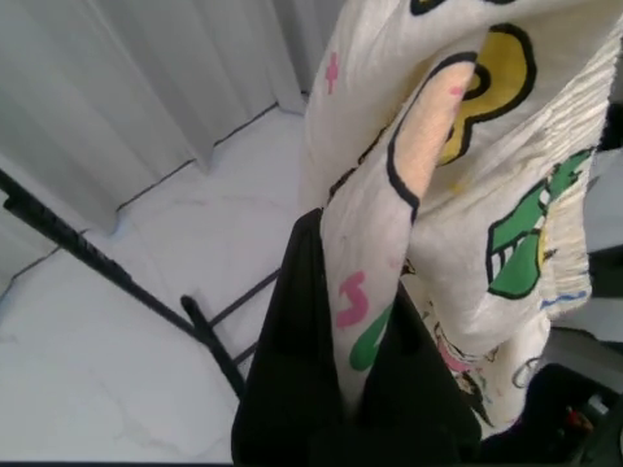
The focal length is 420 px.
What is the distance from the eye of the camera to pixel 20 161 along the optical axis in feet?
3.46

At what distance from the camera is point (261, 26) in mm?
1231

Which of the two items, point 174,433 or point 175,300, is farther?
point 175,300

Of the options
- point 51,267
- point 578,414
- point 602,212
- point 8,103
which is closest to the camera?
point 578,414

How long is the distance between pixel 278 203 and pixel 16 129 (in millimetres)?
742

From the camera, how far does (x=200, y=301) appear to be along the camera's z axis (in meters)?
1.24

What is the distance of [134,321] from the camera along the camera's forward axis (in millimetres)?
1245

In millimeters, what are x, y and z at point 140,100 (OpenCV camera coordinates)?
(-504, -392, 1217)

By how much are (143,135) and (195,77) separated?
0.24 m

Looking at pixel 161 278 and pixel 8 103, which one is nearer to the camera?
pixel 8 103

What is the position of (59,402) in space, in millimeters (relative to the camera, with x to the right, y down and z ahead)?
(-718, 482, 1152)

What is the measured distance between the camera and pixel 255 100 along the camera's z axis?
4.938ft

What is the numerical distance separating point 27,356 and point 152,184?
0.67 metres

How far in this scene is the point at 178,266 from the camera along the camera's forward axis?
131.4 cm

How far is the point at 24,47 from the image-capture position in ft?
3.05

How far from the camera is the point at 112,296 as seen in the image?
1.30m

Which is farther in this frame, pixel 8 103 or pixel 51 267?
pixel 51 267

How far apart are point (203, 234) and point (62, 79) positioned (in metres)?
0.58

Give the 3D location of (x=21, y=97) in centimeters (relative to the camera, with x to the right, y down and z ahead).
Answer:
(-71.2, -33.3, 99.4)

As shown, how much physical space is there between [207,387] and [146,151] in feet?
2.52

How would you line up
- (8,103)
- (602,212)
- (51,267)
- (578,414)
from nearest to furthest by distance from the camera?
1. (578,414)
2. (8,103)
3. (602,212)
4. (51,267)

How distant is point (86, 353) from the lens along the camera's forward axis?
1.22m

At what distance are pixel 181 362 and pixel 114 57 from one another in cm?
84.0
